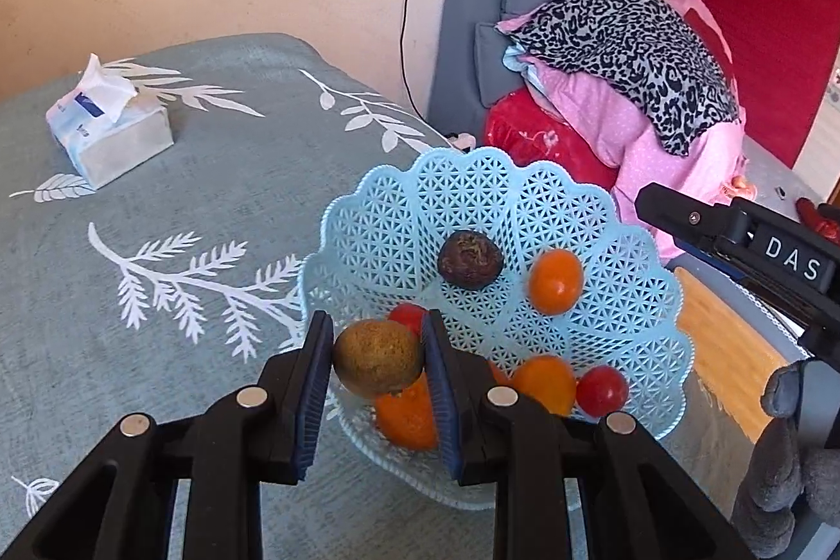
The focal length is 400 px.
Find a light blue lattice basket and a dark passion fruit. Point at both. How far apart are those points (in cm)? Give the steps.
Light blue lattice basket: pixel (446, 207), depth ≈ 25.7 cm
Dark passion fruit: pixel (471, 259), depth ≈ 23.0 cm
Difference in the image plane ≈ 3.3 cm
Depth difference = 25.7 - 23.0 = 2.7 cm
Straight-line distance = sqrt(difference in the image plane^2 + depth difference^2) = sqrt(3.3^2 + 2.7^2) = 4.3 cm
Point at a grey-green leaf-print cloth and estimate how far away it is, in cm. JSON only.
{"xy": [60, 278], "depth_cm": 20.9}
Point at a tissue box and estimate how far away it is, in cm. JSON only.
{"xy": [112, 130], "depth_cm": 26.5}
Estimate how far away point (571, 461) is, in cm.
6.1
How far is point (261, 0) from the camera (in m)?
1.000
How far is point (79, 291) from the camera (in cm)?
20.7
